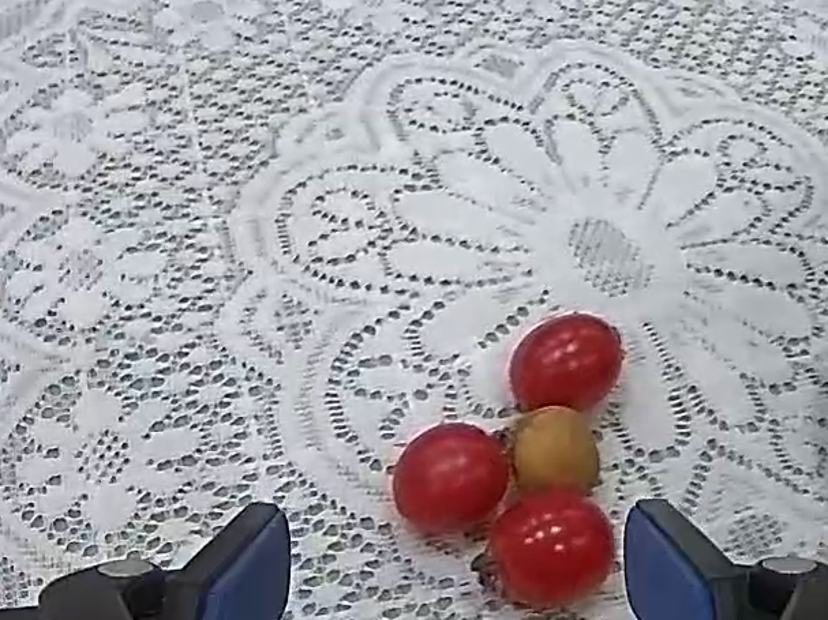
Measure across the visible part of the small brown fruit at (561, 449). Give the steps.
Physical size ≈ 2.3 cm
Edge pixels: (510, 449), (596, 449)
Size in pixels = 596 - 510 = 86 px
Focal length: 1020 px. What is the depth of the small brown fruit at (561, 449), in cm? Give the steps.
Distance from the camera = focal length · physical size / size in pixels = 1020 · 2.3 / 86 = 27.3 cm
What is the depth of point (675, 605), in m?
0.115
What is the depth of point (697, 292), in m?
0.345
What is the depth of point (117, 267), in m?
0.320
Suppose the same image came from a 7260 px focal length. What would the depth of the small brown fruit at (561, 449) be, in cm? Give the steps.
Distance from the camera = focal length · physical size / size in pixels = 7260 · 2.3 / 86 = 194.2 cm
